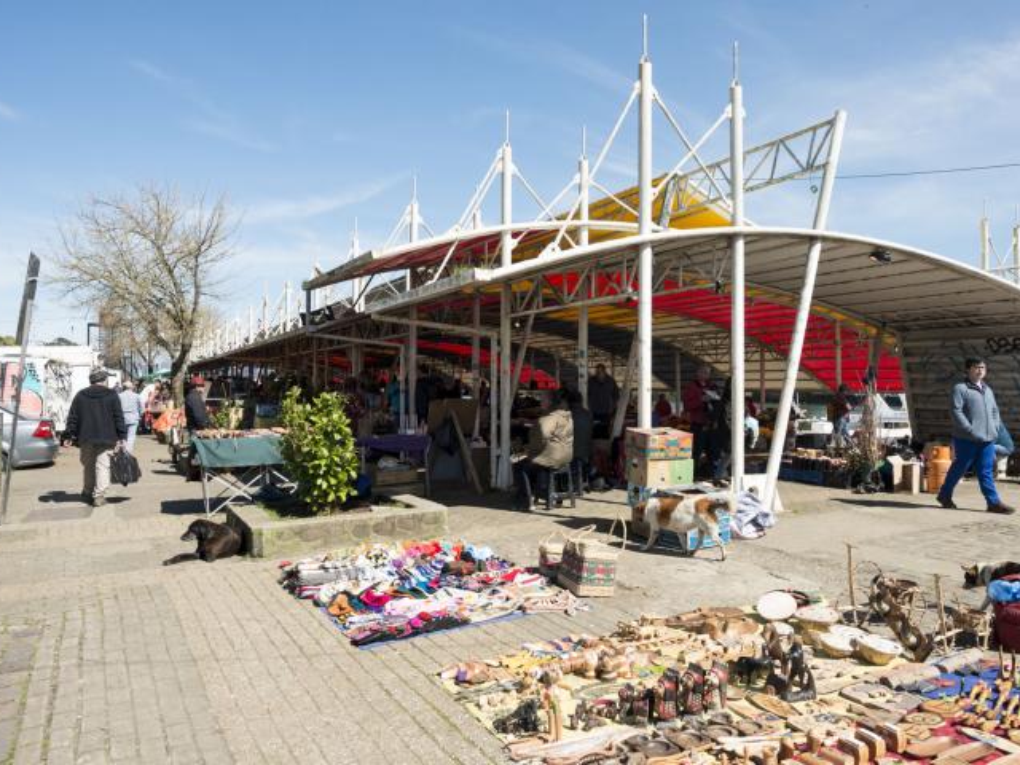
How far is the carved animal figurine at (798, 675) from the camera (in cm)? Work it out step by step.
Edges: (800, 642), (800, 700)
Real size ≈ 31.0 cm
Size in pixels = 700 - 642 = 58 px
Focal length ≈ 760 px
Distance from the camera = focal length * real size / size in pixels = 760 * 31.0 / 58 = 406.2 cm
